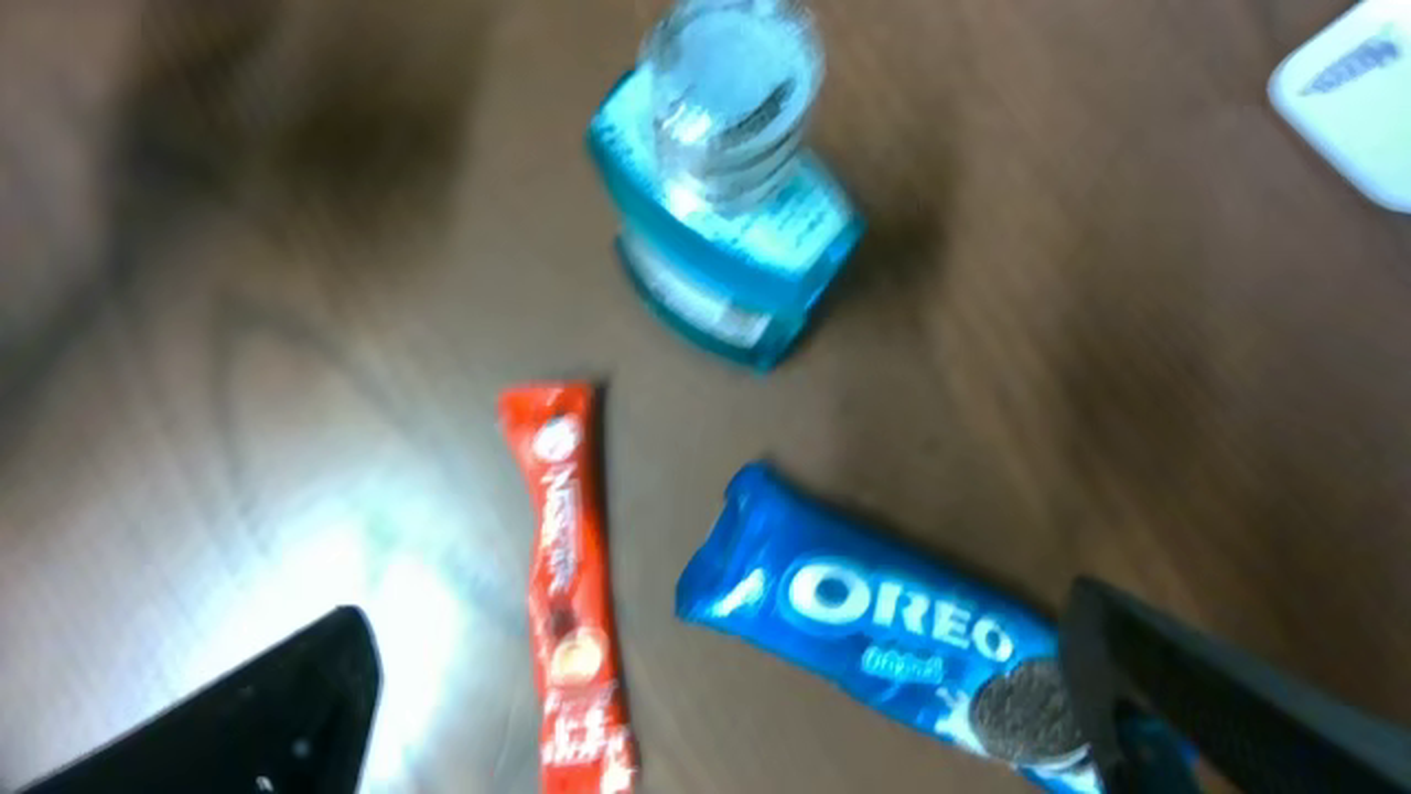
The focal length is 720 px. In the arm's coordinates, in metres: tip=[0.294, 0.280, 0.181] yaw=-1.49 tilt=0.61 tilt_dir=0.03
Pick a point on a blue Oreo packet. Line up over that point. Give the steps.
Blue Oreo packet: pixel (885, 629)
Where the gripper would land: (685, 573)
Gap right in the picture ≈ 0.072 m
Gap up in the picture ≈ -0.019 m
Picture right, in the arm's axes = (cos(yaw), sin(yaw)) = (cos(-1.49), sin(-1.49)) = (0.081, -0.997)
Picture up, in the arm's axes = (-sin(yaw), cos(yaw)) = (0.997, 0.081)
Move = gap right × picture right + gap up × picture up = 0.072 × (0.081, -0.997) + (-0.019) × (0.997, 0.081) = (-0.013, -0.073) m
Target = tip + move = (0.294, 0.280) + (-0.013, -0.073) = (0.281, 0.207) m
Distance to move = √((-0.013)² + (-0.073)²) = 0.074 m
Already lined up (within 0.02 m)? 0.074 ≥ 0.02, so no
